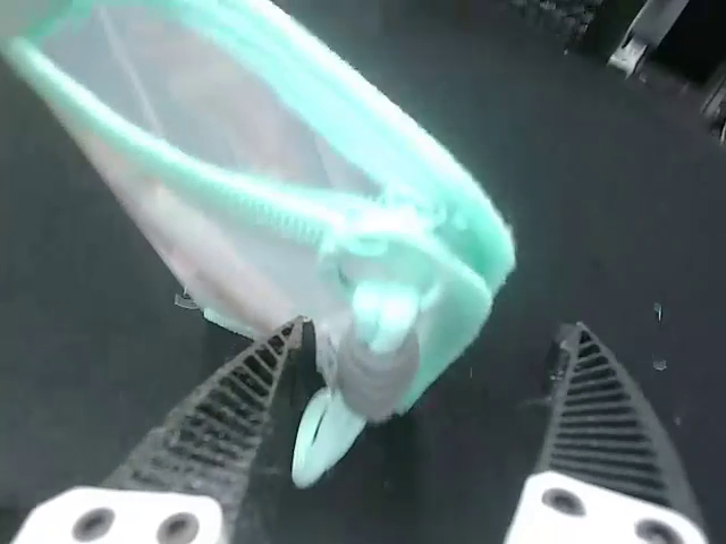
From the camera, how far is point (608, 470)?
8.4 cm.
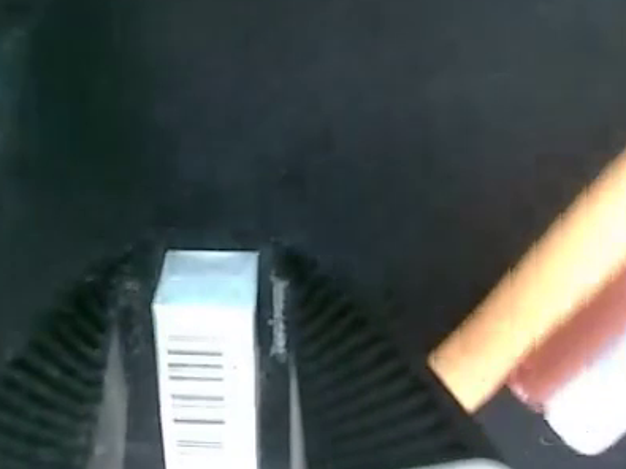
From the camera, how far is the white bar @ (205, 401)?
13.0 cm.
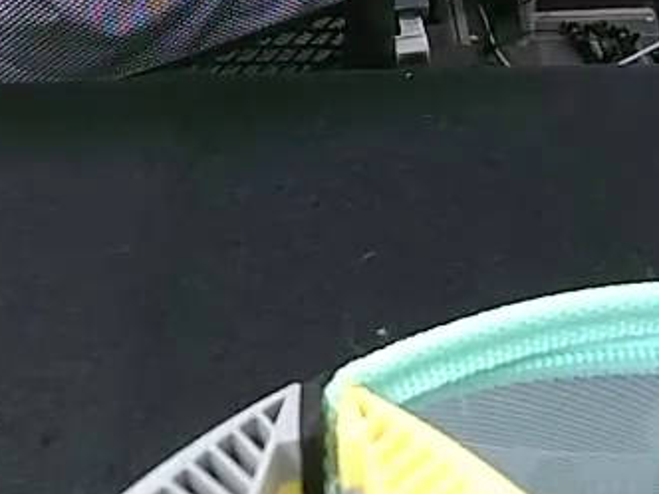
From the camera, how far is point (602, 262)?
39.4 cm.
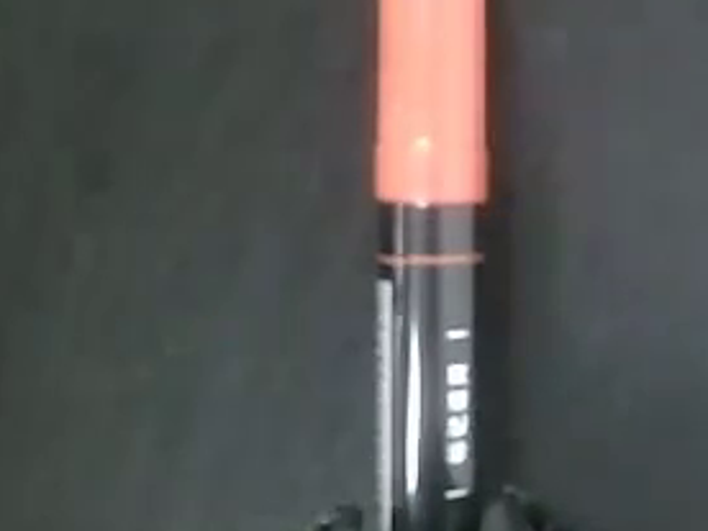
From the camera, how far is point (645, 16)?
12.2 cm.
